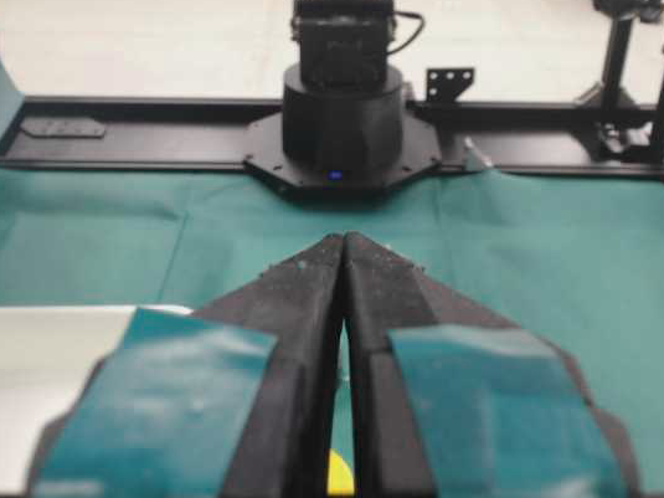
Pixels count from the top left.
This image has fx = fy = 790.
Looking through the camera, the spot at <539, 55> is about 333.2 centimetres away.
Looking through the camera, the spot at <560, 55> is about 333.6 centimetres away.
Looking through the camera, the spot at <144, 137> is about 89.8 centimetres away.
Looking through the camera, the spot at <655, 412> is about 54.1 centimetres away.
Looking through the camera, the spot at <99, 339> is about 54.1 centimetres away.
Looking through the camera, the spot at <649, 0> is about 58.4 centimetres away.
